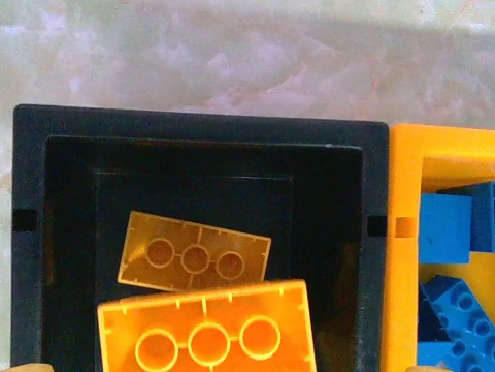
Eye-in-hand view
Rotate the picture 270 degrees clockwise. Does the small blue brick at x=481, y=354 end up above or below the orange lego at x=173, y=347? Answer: above
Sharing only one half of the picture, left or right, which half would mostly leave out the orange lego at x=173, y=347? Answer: right
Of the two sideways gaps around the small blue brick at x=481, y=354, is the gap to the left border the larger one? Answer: yes
